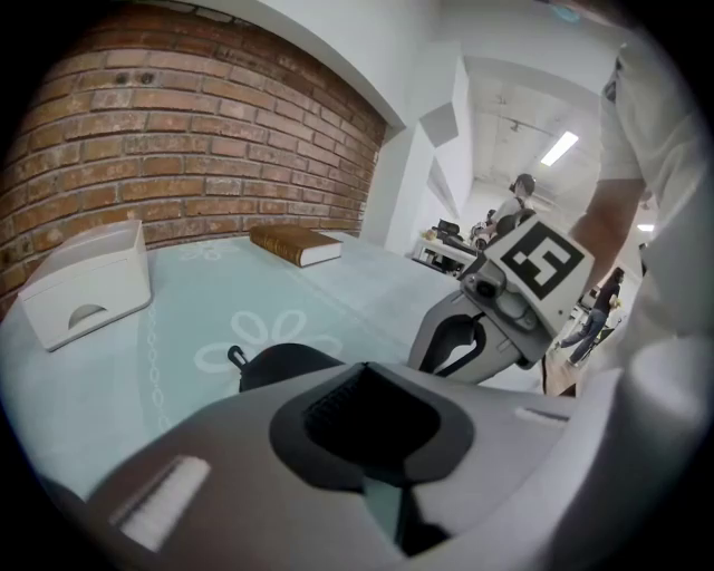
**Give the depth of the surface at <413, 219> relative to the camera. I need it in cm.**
111.0 centimetres.

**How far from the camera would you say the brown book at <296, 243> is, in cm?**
35.9 centimetres.

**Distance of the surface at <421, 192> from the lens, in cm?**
103.1 centimetres.

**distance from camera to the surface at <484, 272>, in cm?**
12.4 centimetres.

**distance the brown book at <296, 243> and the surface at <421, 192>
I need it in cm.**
103.2 centimetres.

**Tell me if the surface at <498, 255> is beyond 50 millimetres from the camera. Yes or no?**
Yes.

